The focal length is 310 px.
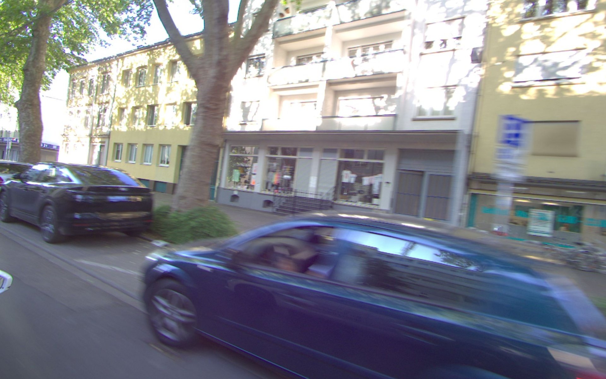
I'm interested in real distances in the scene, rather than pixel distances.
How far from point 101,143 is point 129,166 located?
6.65m

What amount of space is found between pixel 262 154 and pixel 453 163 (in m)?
11.4

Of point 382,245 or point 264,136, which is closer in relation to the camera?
point 382,245

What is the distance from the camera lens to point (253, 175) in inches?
826

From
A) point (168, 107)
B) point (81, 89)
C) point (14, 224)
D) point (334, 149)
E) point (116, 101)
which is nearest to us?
point (14, 224)

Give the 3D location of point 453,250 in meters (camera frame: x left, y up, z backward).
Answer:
(-0.95, -0.32, -1.98)

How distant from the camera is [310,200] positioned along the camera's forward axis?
1784cm

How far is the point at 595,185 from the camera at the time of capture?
10922 mm

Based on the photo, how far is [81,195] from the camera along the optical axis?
5884mm

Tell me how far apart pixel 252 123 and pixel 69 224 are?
16.6 m

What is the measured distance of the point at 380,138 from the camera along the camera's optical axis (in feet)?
50.4

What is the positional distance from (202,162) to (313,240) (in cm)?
504

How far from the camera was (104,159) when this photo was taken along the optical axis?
1256 inches

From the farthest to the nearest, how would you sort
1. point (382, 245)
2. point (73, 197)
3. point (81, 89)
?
point (81, 89)
point (73, 197)
point (382, 245)

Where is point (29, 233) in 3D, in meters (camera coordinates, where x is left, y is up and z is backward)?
(6.09, -0.76, -6.90)

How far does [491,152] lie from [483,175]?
1114mm

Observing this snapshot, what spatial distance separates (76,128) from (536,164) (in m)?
43.5

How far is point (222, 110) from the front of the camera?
816cm

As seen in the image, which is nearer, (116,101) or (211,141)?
(211,141)

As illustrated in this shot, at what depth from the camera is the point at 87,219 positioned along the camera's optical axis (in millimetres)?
5900

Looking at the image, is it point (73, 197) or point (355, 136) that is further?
point (355, 136)

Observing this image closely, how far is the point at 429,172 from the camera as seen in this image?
14904 millimetres

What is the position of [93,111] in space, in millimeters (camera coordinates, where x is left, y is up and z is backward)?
(23003, 9034, -33968)
